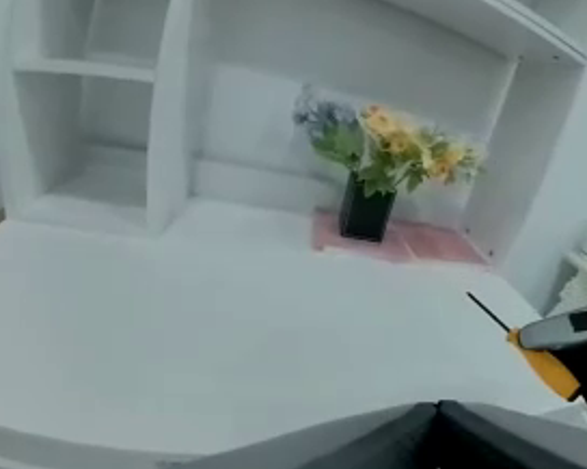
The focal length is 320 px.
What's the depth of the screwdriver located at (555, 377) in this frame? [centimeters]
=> Measured from the camera, the screwdriver located at (555, 377) is 21.5 cm away.
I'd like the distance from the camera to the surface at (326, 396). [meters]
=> The surface at (326, 396) sits 0.335 m from the camera.
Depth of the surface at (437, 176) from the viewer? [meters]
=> The camera is separated from the surface at (437, 176) by 0.488 m.
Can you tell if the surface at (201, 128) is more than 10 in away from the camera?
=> yep
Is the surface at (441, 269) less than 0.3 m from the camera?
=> nope
